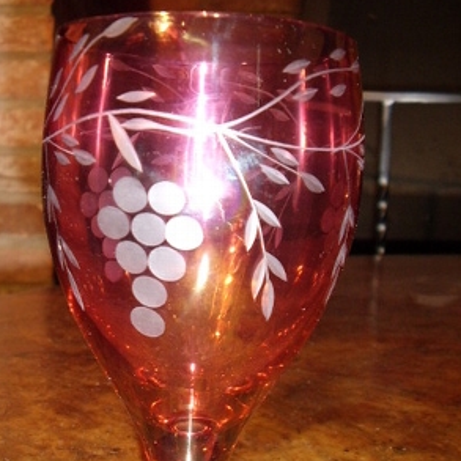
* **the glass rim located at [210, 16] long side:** 8 cm
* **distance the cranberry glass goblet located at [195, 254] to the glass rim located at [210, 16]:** 6 cm
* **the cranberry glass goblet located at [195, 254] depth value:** 41 cm
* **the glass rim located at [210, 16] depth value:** 40 cm
